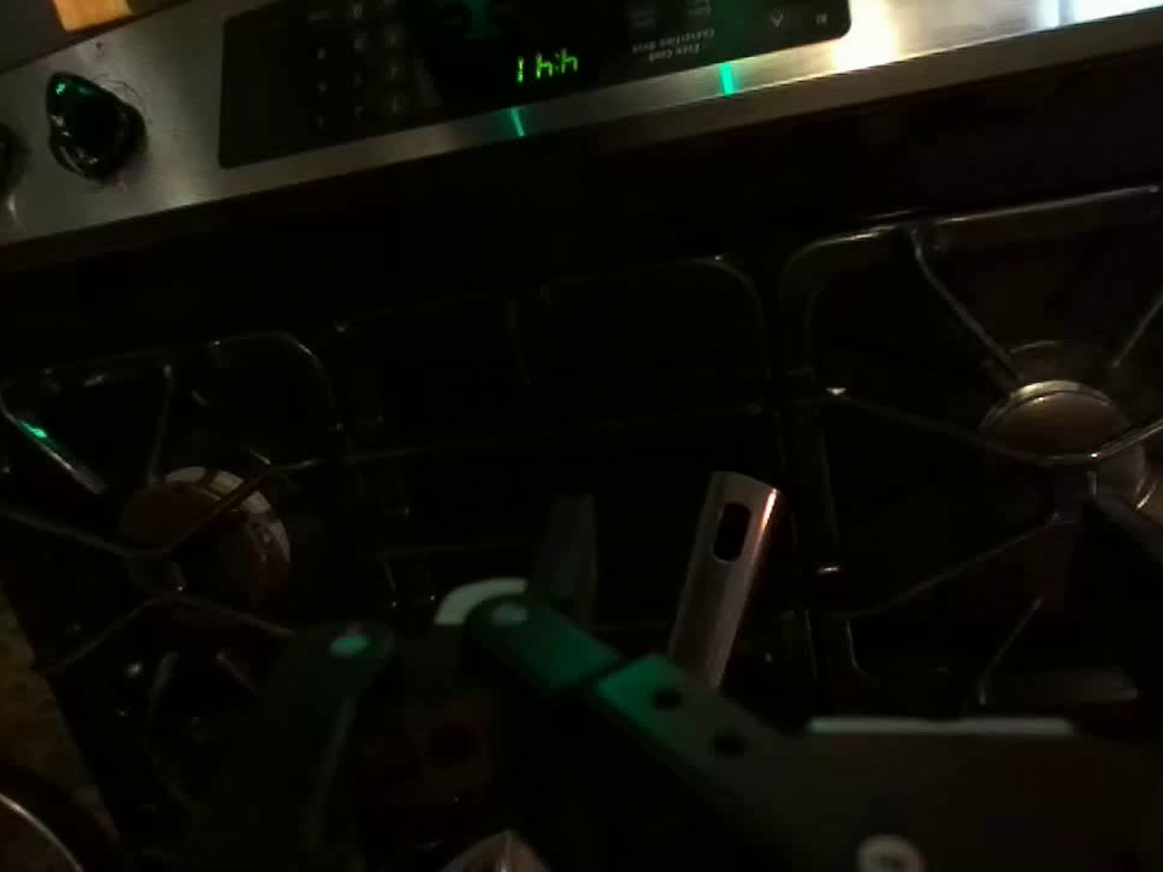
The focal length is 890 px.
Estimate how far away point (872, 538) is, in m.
0.419
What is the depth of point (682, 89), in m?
0.379
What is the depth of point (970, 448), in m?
0.388
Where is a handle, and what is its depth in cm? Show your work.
Location: (739, 498)
Endpoints: (687, 569), (751, 588)
Apparent size = √((751 - 687)² + (588 - 569)²) = 67 px
Real size ≈ 2.4 cm
Distance = focal length × real size / apparent size = 890 × 2.4 / 67 = 31.9 cm
